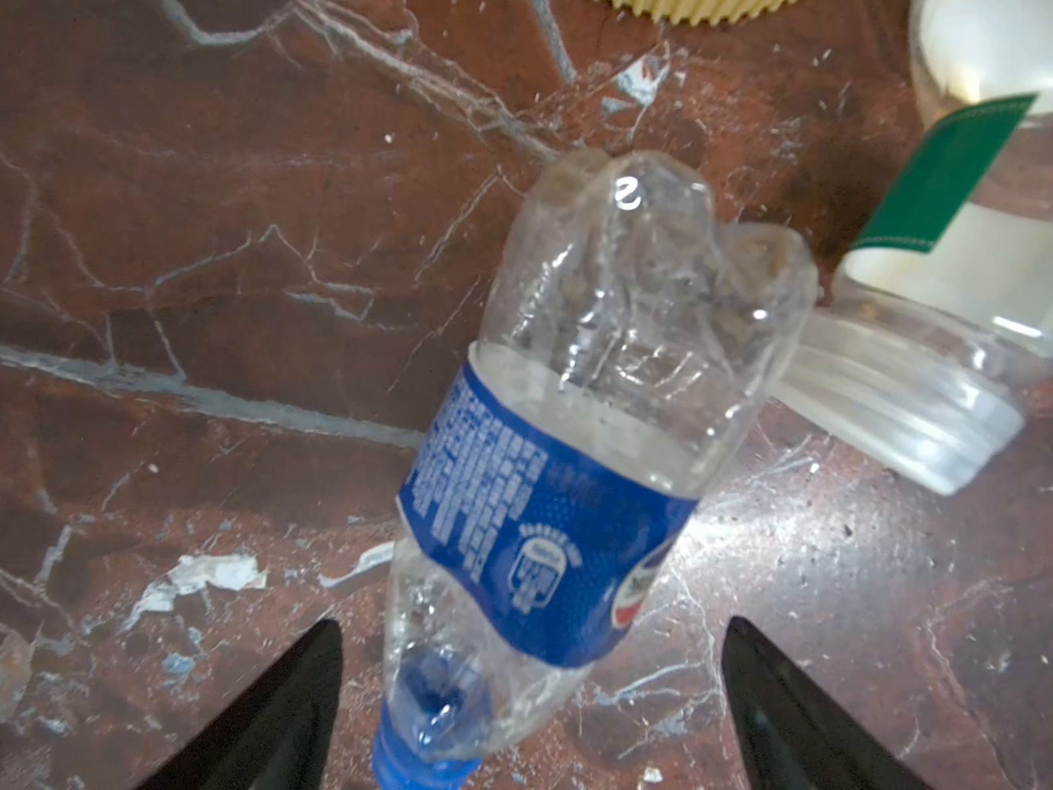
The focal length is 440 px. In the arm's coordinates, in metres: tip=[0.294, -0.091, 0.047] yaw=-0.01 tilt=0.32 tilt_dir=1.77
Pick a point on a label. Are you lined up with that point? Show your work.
Label: at (549, 533)
Where the gripper would land: (535, 550)
Offset right in the picture ≈ 0.005 m
Offset up in the picture ≈ 0.029 m
Picture right, in the arm's axes = (cos(yaw), sin(yaw)) = (cos(-0.01), sin(-0.01)) = (1.000, -0.010)
Picture up, in the arm's axes = (-sin(yaw), cos(yaw)) = (0.010, 1.000)
Move = offset right × picture right + offset up × picture up = 0.005 × (1.000, -0.010) + 0.029 × (0.010, 1.000) = (0.005, 0.029) m
New position = tip + move = (0.294, -0.091) + (0.005, 0.029) = (0.299, -0.062) m
Length of the move = √(0.005² + 0.029²) = 0.029 m
Lined up (within 0.02 m)? 0.029 ≥ 0.02, so no
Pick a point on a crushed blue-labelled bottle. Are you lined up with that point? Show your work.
Crushed blue-labelled bottle: at (549, 580)
Where the gripper would land: (535, 550)
Offset right in the picture ≈ 0.005 m
Offset up in the picture ≈ 0.020 m (as if seen from straight overhead; perspective puts the point's pixel below the landing spot)
Picture right, in the arm's axes = (cos(yaw), sin(yaw)) = (cos(-0.01), sin(-0.01)) = (1.000, -0.010)
Picture up, in the arm's axes = (-sin(yaw), cos(yaw)) = (0.010, 1.000)
Move = offset right × picture right + offset up × picture up = 0.005 × (1.000, -0.010) + 0.020 × (0.010, 1.000) = (0.005, 0.020) m
New position = tip + move = (0.294, -0.091) + (0.005, 0.020) = (0.299, -0.071) m
Length of the move = √(0.005² + 0.020²) = 0.021 m
Lined up (within 0.02 m)? 0.021 ≥ 0.02, so no
